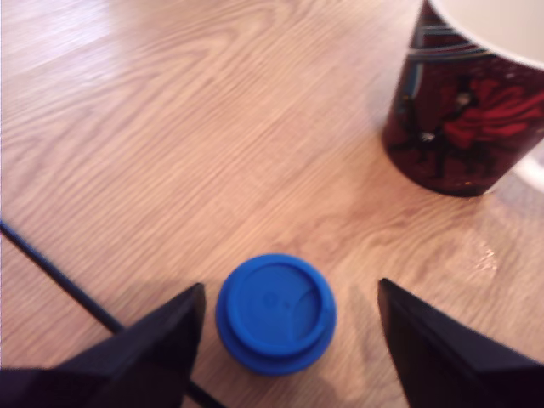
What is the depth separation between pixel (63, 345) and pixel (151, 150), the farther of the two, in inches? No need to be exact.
2 inches
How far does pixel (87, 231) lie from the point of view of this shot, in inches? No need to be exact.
7 inches
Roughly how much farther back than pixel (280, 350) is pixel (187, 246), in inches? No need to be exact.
2 inches
